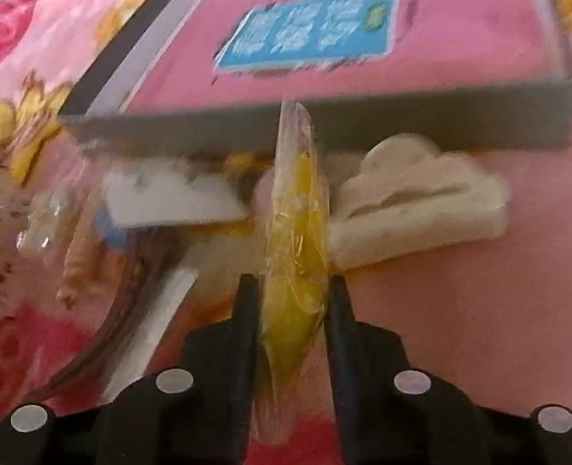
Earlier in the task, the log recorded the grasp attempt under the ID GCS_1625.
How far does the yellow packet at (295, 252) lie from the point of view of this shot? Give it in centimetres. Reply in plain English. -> I'd say 12.4 cm.
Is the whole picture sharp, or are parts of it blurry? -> The image is soft overall, and the background objects look blurry.
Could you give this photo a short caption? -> Gripper holding a slim wrapped item over clutter
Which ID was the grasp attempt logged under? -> GCS_1625
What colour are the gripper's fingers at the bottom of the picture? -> The gripper's fingers are black.
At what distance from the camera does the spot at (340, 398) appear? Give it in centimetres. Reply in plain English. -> Looks like 8.1 cm.
